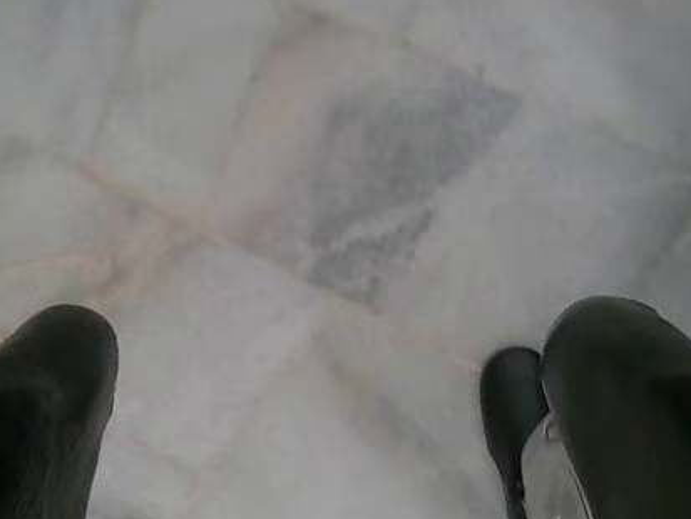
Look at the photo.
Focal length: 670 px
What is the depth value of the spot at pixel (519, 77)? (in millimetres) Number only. 638
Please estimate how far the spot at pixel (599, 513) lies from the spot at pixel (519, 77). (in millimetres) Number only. 596
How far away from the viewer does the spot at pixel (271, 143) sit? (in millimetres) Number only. 658
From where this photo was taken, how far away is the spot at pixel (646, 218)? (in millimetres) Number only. 610
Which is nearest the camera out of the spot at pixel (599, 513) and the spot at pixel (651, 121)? spot at pixel (599, 513)
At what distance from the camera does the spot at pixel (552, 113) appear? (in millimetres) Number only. 630
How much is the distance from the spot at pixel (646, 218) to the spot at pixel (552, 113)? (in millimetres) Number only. 123
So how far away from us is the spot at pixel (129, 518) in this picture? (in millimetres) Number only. 633
